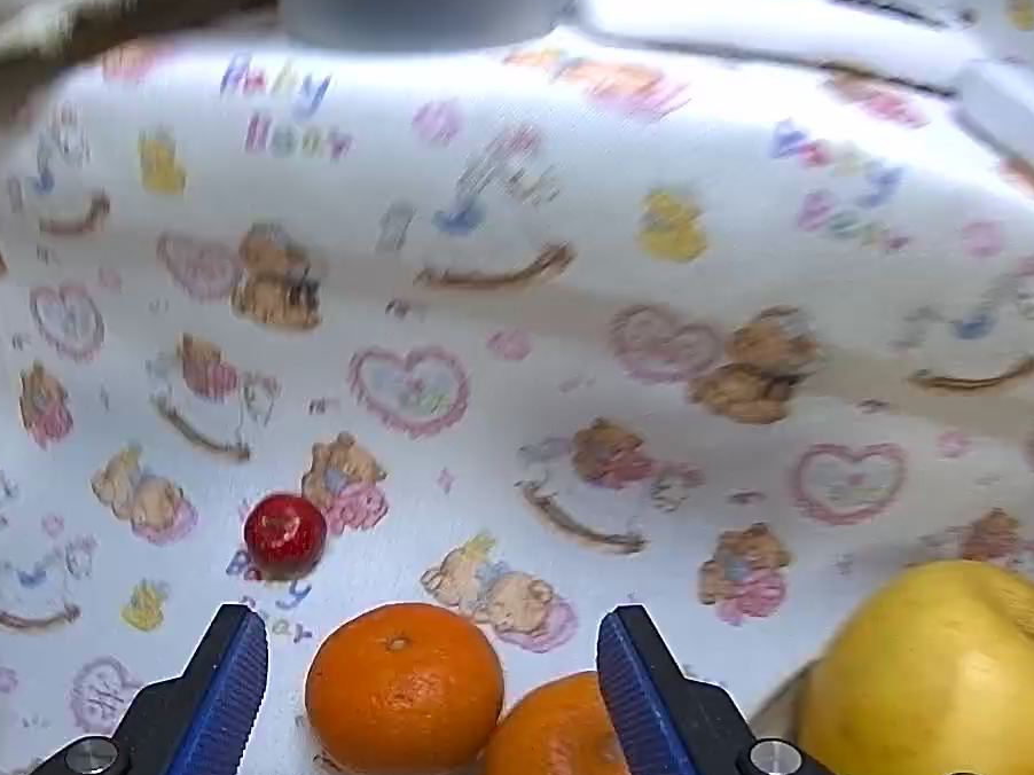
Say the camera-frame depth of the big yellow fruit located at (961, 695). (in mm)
approx. 101mm

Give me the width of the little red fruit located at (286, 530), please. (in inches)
approx. 1.0in

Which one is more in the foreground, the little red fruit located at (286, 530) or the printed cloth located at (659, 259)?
the printed cloth

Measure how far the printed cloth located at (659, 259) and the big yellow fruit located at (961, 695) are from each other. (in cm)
approx. 11.7cm

